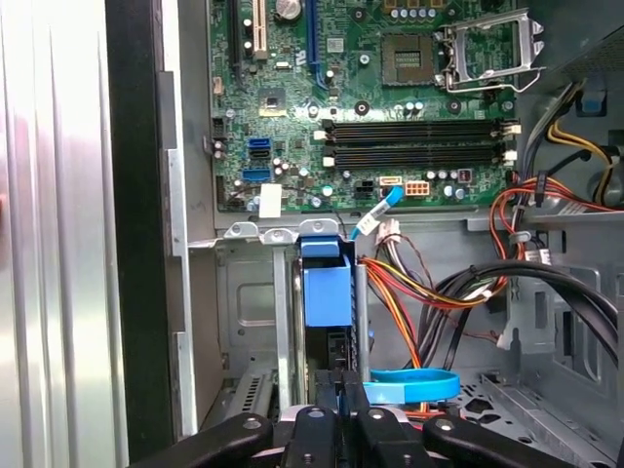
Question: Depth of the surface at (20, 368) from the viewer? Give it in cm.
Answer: 33.2 cm.

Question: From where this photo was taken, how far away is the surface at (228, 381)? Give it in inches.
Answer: It's about 12.8 in away.

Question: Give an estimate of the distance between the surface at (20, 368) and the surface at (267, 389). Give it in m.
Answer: About 0.225 m, straight-line.

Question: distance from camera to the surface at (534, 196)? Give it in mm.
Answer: Maybe 278 mm.

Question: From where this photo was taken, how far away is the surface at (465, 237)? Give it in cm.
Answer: 32.8 cm or so.

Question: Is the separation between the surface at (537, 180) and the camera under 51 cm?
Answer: Yep

